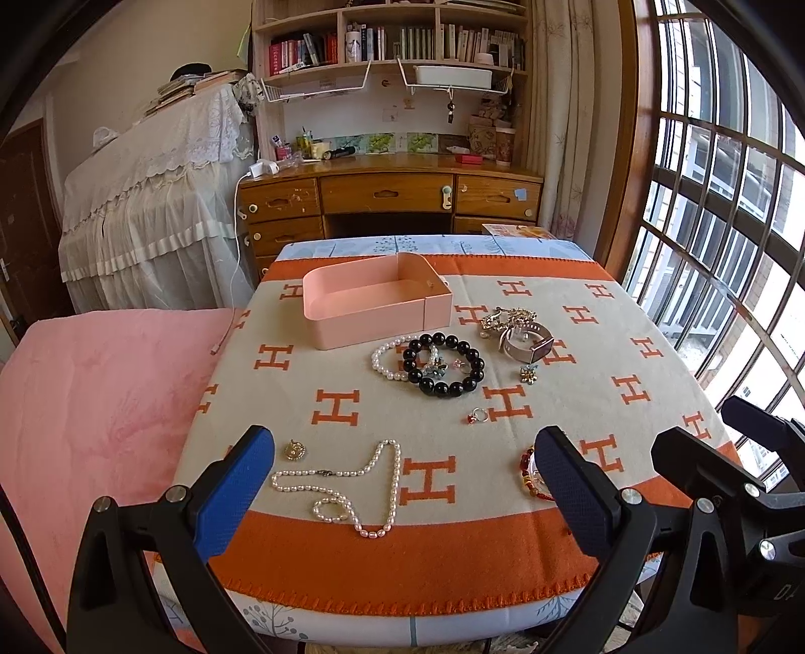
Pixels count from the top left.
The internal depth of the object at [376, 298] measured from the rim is 44mm.
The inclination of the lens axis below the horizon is 39 deg.
